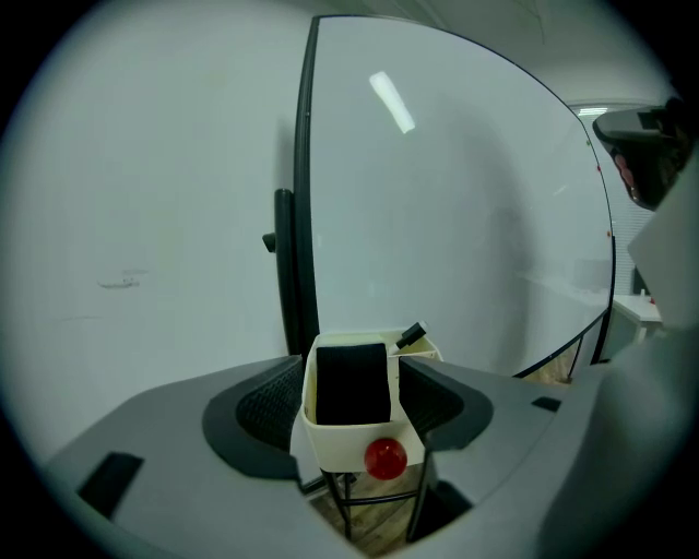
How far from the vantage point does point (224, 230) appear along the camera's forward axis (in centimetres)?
18.3

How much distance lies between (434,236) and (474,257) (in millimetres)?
67

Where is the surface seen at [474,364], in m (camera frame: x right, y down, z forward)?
(0.190, 0.134, 0.204)

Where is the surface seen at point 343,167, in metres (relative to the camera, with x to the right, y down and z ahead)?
(-0.010, -0.131, 0.174)

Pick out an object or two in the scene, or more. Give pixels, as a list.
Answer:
- black eraser (350, 383)
- white holder box (356, 441)
- red round knob (383, 458)

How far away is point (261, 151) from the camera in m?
0.172

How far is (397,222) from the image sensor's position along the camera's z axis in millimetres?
182

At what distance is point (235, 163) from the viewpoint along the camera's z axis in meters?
0.173

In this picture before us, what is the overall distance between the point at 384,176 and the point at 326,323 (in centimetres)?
19.1

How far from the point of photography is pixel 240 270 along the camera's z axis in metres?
0.189

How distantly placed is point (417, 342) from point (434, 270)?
0.088 metres

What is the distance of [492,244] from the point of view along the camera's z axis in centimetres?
18.7

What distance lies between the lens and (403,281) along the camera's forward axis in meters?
0.189

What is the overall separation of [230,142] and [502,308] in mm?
478

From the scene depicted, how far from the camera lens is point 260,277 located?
0.190 meters
